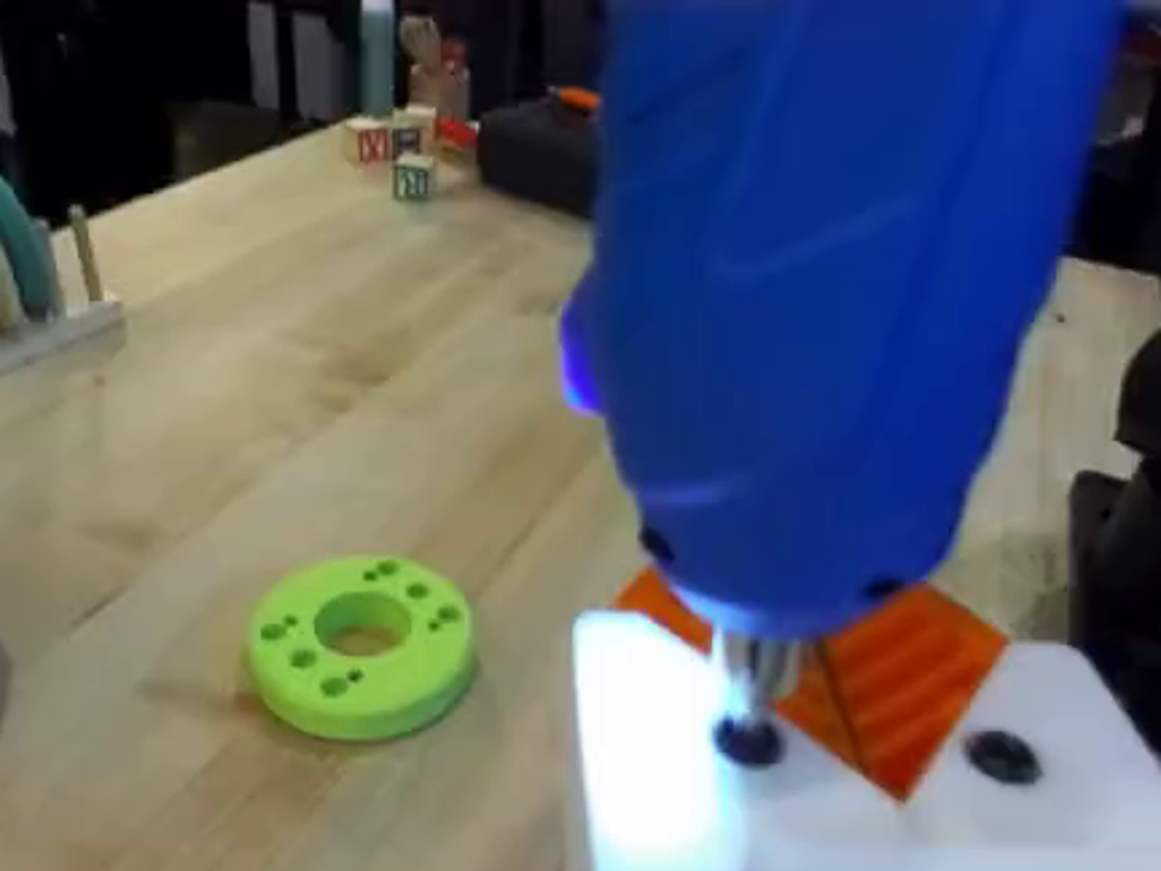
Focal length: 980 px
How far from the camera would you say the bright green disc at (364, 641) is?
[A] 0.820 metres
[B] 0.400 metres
[B]
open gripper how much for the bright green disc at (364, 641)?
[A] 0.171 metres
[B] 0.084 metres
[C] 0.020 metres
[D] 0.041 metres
[B]
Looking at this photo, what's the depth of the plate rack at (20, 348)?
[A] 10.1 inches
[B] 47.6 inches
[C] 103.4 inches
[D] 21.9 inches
[D]
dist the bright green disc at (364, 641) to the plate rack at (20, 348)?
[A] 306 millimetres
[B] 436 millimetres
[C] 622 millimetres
[A]
